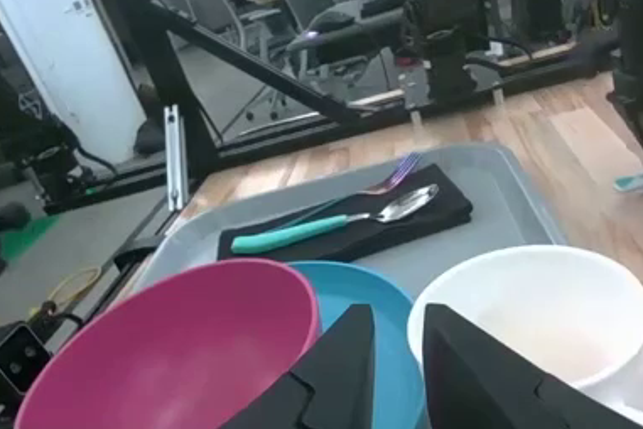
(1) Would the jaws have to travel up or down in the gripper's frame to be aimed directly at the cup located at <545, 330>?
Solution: Down.
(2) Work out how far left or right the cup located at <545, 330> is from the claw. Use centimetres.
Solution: Right by 7.8 cm.
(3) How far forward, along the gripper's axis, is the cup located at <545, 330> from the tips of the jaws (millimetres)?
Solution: 114 mm.
